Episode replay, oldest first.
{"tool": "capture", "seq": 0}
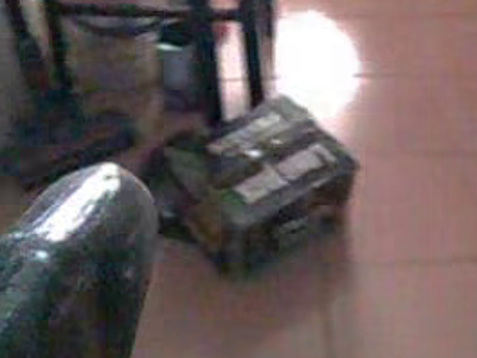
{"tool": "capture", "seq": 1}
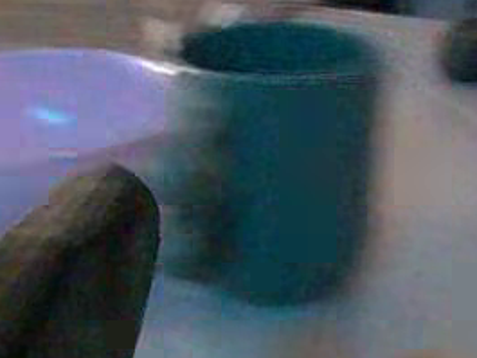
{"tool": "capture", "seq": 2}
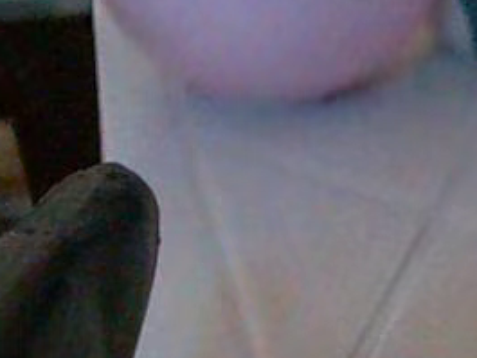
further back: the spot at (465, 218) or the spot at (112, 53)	the spot at (112, 53)
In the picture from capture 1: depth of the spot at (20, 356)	3 inches
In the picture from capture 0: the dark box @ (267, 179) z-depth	40 inches
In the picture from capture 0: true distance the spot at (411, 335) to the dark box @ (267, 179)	11 inches
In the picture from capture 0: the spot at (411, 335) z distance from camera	38 inches
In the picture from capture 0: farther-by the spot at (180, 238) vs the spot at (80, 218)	42 inches
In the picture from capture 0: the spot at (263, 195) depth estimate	40 inches
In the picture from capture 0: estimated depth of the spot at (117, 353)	4 inches
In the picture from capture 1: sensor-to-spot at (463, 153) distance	15 inches
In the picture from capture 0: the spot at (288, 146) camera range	42 inches
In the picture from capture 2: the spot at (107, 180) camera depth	4 inches
